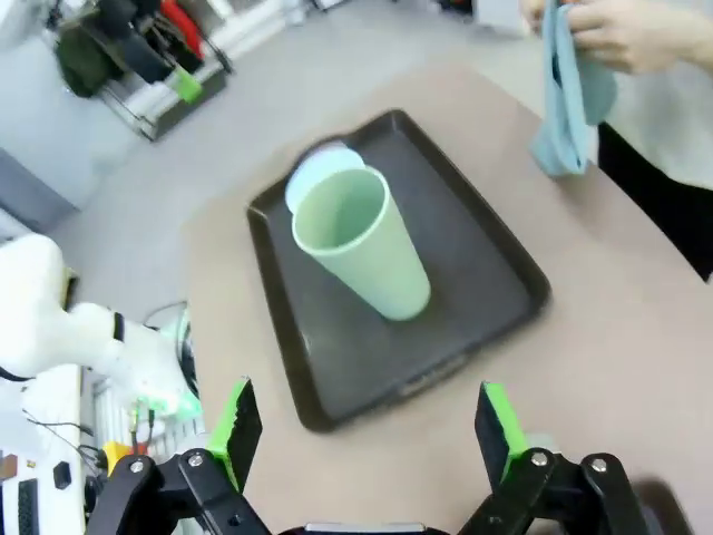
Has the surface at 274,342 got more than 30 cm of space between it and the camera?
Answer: Yep
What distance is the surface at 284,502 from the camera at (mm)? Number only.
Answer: 386
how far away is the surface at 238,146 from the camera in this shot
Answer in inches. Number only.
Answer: 97.0
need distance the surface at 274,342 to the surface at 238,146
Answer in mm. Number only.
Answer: 2289
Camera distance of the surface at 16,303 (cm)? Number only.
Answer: 43.1
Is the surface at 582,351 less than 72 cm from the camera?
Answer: Yep
